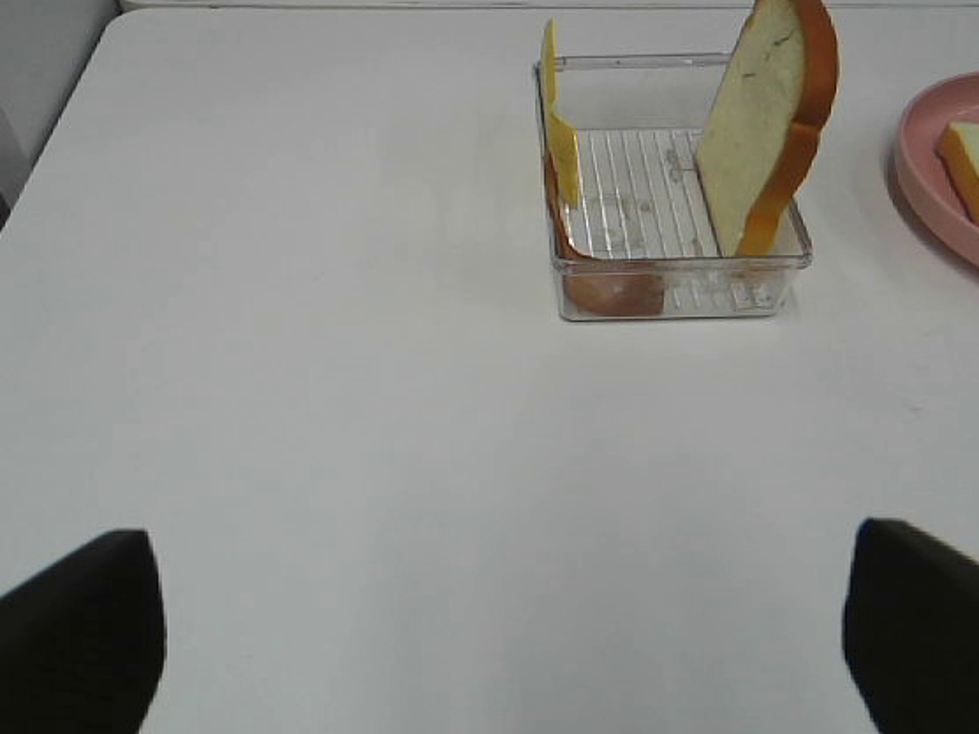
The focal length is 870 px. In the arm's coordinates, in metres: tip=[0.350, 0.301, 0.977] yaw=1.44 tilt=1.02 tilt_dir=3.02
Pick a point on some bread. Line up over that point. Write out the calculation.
Bread: pixel (775, 95)
Where the gripper would land: below the image
Offset right in the image ≈ 0.142 m
Offset up in the image ≈ 0.330 m
Image right, in the arm's axes = (cos(yaw), sin(yaw)) = (cos(1.44), sin(1.44)) = (0.130, 0.991)
Image up, in the arm's axes = (-sin(yaw), cos(yaw)) = (-0.991, 0.130)
Move = offset right × image right + offset up × image up = 0.142 × (0.130, 0.991) + 0.330 × (-0.991, 0.130) = (-0.309, 0.184) m
Target = tip + move = (0.350, 0.301) + (-0.309, 0.184) = (0.041, 0.485) m
Distance to move = √((-0.309)² + 0.184²) = 0.360 m
Already lined up (within 0.02 m)? 0.360 ≥ 0.02, so no
